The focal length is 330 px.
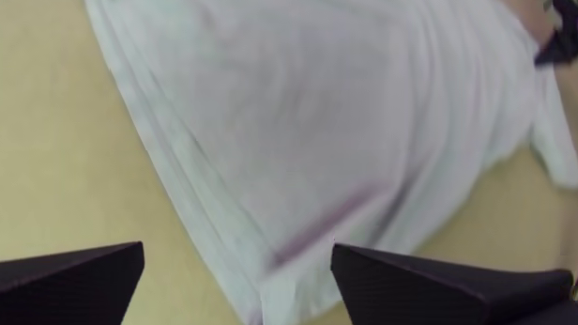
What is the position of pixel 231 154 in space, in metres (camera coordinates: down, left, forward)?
(-0.006, 0.045, 0.252)

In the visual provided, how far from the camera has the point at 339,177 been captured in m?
0.263

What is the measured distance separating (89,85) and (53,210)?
11.9cm

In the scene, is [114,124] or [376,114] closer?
[114,124]

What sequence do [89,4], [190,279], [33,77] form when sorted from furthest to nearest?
1. [89,4]
2. [33,77]
3. [190,279]

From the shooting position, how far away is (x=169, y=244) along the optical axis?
0.216 metres

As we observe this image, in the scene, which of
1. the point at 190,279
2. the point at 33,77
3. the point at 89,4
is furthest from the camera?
the point at 89,4

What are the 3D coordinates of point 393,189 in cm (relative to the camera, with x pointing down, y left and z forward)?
(2.3, -9.1, 27.0)

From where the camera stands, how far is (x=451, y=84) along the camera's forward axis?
339mm

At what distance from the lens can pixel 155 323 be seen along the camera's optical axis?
193 millimetres

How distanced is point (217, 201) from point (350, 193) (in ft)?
0.348

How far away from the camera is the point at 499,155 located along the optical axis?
31.9cm

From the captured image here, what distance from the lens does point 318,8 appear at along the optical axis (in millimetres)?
337

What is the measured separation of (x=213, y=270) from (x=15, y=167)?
19.5 cm

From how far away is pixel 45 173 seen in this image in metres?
0.211

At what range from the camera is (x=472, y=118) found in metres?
0.327

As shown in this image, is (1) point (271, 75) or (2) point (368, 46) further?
(2) point (368, 46)

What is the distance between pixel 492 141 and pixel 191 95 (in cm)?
32.7

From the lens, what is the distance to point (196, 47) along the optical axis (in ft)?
0.932

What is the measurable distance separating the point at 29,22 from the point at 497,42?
2.132 feet

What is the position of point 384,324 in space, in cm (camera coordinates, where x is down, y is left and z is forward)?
(4.3, -2.7, 7.6)

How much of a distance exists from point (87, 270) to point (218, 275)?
163mm
